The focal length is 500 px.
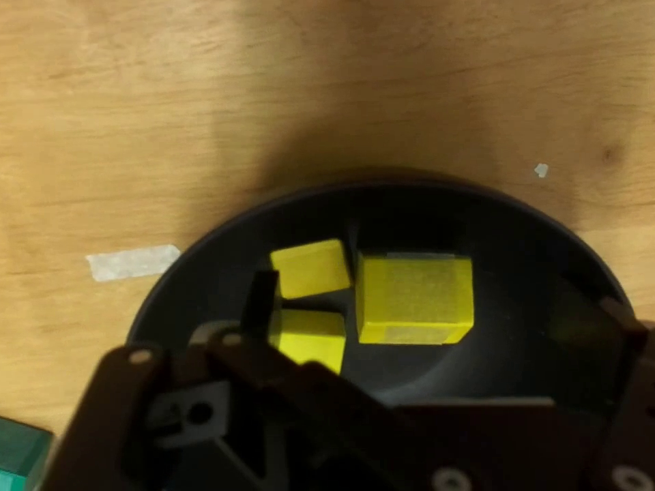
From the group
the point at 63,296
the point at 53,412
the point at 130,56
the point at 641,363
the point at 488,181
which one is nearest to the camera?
the point at 641,363

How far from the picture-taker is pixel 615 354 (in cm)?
12.7

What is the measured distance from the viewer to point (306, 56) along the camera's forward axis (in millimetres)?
180

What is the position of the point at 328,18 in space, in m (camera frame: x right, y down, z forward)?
(0.000, -0.079, 0.174)

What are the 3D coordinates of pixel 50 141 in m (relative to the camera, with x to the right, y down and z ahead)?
(-0.105, -0.040, 0.192)

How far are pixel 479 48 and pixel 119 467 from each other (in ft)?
0.557

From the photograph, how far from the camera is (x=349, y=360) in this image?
23.4cm

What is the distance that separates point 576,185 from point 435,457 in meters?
0.166

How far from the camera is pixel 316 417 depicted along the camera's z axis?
83 millimetres

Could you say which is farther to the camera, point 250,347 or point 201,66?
point 201,66

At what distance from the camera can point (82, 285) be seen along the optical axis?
0.720 ft

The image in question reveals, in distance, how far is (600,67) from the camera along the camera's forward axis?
0.598ft

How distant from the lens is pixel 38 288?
22.0 cm

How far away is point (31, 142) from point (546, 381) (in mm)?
227

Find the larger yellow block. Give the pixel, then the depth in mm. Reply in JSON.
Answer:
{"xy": [417, 293], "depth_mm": 180}

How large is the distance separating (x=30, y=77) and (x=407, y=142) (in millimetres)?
140

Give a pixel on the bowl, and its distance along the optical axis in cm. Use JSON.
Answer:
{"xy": [527, 265], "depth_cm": 18.7}

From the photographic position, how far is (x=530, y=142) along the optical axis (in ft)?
0.637

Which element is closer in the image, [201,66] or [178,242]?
[201,66]
